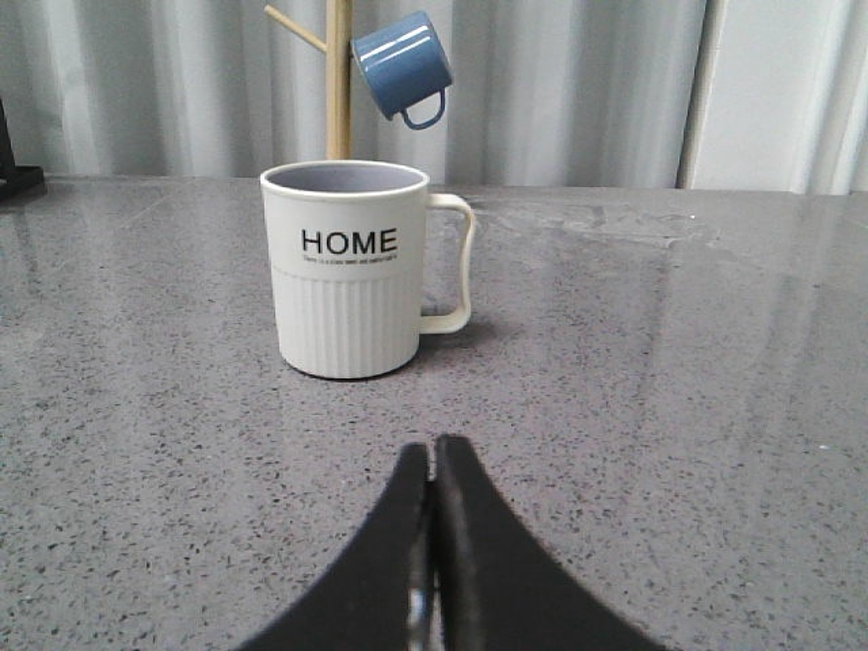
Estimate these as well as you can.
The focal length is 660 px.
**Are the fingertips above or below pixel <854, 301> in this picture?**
below

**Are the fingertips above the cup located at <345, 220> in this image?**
no

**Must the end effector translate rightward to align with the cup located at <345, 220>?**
no

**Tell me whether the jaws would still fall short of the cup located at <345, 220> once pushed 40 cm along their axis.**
no

